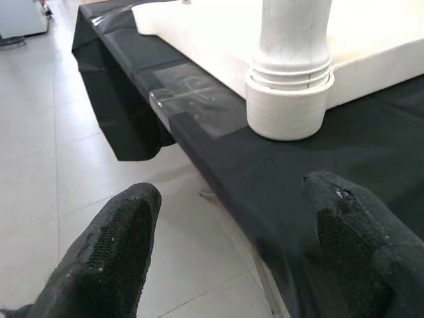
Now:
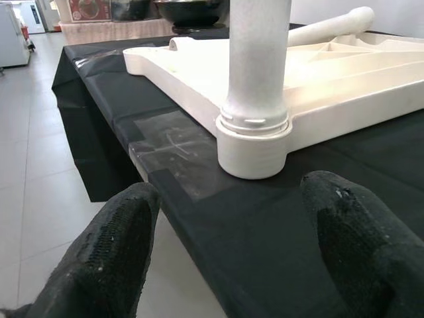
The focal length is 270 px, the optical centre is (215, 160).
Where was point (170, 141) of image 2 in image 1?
[189, 88]
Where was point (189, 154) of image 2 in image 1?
[207, 99]
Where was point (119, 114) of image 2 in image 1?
[138, 66]
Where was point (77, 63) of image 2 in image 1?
[93, 21]
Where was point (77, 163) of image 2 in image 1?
[101, 126]
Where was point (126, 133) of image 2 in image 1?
[146, 82]
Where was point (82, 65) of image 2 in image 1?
[99, 23]
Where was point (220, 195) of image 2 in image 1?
[238, 133]
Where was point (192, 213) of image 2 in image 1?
[211, 149]
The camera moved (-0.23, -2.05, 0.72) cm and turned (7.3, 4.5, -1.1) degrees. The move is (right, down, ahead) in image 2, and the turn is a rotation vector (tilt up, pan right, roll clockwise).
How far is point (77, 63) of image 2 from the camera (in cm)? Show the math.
Same point in image 1: (93, 21)
Lens distortion: small
Without the rotation = (93, 21) rotated by (-7.3, -4.5, 1.1) degrees = (77, 55)
Disparity in y = 55 - 63 = -8 px, too small to triangulate
Depth ~ 52.6 cm
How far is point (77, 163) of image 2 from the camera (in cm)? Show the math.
Same point in image 1: (101, 126)
Lens distortion: small
Without the rotation = (101, 126) rotated by (-7.3, -4.5, 1.1) degrees = (77, 158)
Disparity in y = 158 - 163 = -5 px, too small to triangulate
Depth ~ 81.4 cm
